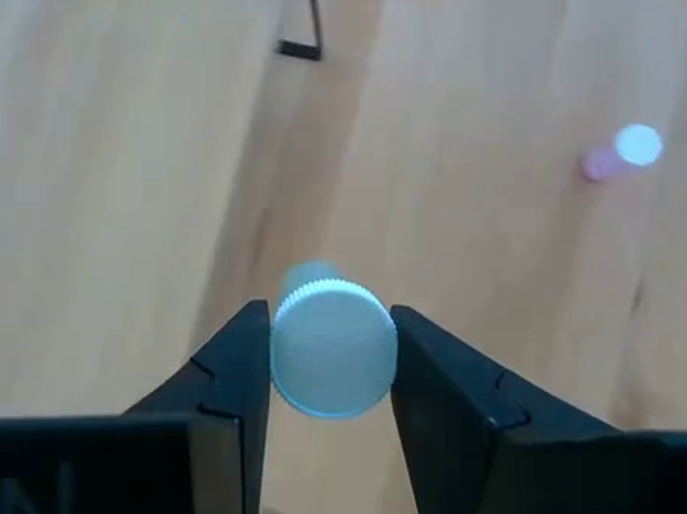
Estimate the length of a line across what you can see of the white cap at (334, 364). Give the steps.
Actual size ≈ 2.7 cm
Edge pixels: (334, 279), (334, 418)
Size in the image = 418 - 279 = 139 px
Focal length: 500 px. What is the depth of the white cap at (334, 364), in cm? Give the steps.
Distance from the camera = focal length · actual size / size in the image = 500 · 2.7 / 139 = 9.7 cm
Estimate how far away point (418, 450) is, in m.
0.083
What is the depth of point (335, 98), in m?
0.407
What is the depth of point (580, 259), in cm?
37.2
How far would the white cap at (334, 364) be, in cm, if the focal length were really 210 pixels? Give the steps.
Distance from the camera = focal length · actual size / size in the image = 210 · 2.7 / 139 = 4.1 cm
